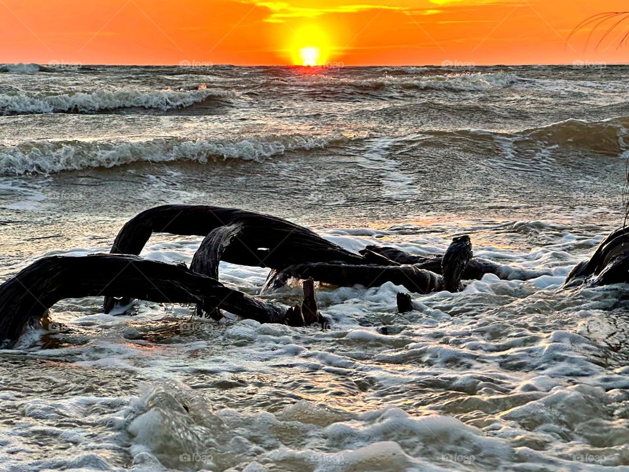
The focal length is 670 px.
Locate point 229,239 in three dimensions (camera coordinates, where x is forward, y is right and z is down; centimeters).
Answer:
(443, -56, 2)

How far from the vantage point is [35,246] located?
6.18 metres

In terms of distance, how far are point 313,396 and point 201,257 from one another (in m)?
1.42

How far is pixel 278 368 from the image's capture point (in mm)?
3527

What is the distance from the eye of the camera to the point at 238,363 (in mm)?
3580

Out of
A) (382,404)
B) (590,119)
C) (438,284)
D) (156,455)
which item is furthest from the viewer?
(590,119)

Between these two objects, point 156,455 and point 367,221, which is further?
point 367,221

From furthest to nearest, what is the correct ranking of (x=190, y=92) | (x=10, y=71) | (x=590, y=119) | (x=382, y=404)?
(x=10, y=71), (x=190, y=92), (x=590, y=119), (x=382, y=404)

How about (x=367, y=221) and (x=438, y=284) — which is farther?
(x=367, y=221)

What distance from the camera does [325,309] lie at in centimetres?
464

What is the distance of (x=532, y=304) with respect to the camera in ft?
14.9

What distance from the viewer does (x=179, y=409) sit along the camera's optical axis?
114 inches

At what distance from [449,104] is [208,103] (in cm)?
745

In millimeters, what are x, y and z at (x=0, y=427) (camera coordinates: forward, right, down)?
(2752, -1282, 781)

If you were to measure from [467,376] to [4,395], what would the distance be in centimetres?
220

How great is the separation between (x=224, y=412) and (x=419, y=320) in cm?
180

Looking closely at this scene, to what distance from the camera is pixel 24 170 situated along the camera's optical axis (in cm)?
1085

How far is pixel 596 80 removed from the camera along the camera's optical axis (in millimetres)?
31047

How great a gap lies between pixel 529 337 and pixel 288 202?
19.6 feet

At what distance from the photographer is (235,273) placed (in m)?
5.74

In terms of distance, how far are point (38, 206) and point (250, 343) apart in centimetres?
584

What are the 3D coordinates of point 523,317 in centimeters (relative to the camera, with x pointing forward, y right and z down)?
(430, 134, 52)
